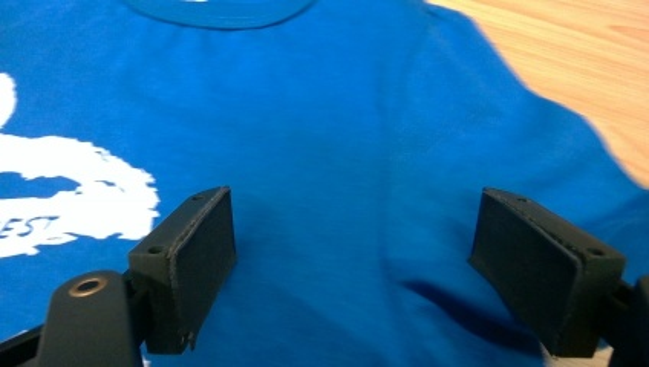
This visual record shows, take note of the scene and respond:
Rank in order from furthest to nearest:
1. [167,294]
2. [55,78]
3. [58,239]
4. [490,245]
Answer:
[55,78] → [58,239] → [490,245] → [167,294]

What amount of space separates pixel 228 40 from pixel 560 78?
0.14 meters

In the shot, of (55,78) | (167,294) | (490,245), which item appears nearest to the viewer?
(167,294)

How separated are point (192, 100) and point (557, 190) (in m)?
0.14

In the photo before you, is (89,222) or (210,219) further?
(89,222)

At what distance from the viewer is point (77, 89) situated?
0.14m

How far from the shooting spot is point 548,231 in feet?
0.22

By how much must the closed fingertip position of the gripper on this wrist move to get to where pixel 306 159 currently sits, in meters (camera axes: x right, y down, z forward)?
(-0.015, -0.015, 0.010)

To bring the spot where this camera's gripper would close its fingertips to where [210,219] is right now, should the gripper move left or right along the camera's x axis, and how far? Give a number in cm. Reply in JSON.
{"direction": "left", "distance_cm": 3.5}

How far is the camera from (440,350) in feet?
0.26

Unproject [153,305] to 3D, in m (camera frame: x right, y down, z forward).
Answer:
(-0.032, 0.023, 0.062)

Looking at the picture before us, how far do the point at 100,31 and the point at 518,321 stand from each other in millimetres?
200

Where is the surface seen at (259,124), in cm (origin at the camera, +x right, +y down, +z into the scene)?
(-2.5, -2.3, 13.0)

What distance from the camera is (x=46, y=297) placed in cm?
8.5

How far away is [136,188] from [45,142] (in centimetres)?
4.5

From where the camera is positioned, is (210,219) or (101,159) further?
(101,159)

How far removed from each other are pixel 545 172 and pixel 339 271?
82 millimetres

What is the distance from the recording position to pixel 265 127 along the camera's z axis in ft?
0.42

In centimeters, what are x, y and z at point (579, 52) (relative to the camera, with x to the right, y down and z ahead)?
(11.1, -5.7, 14.4)

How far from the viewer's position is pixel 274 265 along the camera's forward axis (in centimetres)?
9.8

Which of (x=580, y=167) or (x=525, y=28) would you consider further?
(x=525, y=28)

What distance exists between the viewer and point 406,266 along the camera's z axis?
0.10 meters

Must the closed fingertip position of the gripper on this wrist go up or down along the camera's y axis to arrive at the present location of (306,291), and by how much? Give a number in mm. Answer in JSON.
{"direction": "down", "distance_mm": 21}

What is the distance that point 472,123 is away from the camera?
12.8 centimetres

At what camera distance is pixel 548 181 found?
116mm

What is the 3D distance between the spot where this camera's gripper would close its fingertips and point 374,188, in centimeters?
1.1

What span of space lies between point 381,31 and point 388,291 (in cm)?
11.5
